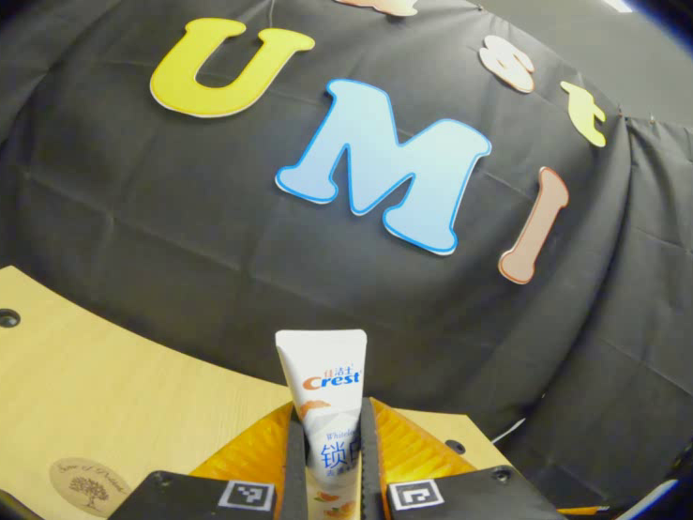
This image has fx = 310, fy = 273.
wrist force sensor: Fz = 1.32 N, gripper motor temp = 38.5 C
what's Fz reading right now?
Fz is reading 1.32 N.
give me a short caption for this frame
Gripper holding a Crest tube in front of a black curtain with colorful letters.
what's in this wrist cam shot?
A gripper holds a white Crest tube over a light wood surface, with big colorful letters on a black cloth backdrop behind it.
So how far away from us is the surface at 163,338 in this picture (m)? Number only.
0.571
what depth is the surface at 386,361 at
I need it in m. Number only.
0.686
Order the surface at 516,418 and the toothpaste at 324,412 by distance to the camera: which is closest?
toothpaste at 324,412
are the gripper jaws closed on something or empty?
They're closed on a tube.
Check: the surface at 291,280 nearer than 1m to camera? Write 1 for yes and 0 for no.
1
